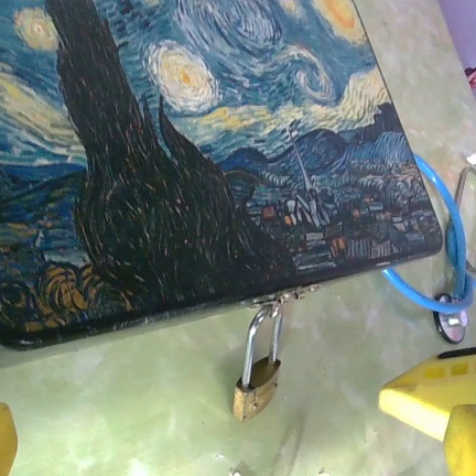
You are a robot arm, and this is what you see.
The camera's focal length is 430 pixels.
Nudge the small brass padlock at pixel (256, 388) a little leftward in the picture: are the blue stethoscope at pixel (460, 271) and the small brass padlock at pixel (256, 388) then further apart or closer together?

further apart

Copying the photo's arrangement of the small brass padlock at pixel (256, 388) and the blue stethoscope at pixel (460, 271) onto a shelf, which side would the small brass padlock at pixel (256, 388) occupy, right or left?

left

If the small brass padlock at pixel (256, 388) were perfectly sharp in this shot, would any blur on the blue stethoscope at pixel (460, 271) come from it being behind the focus or in front of the focus?

behind the focus

If the picture were mirrored top-to-bottom, would the blue stethoscope at pixel (460, 271) then sit nearer the bottom edge than the small brass padlock at pixel (256, 388)?

yes

With one ping from a sonar on the camera, would it pick up the echo off the blue stethoscope at pixel (460, 271) before the one off the small brass padlock at pixel (256, 388)?

no

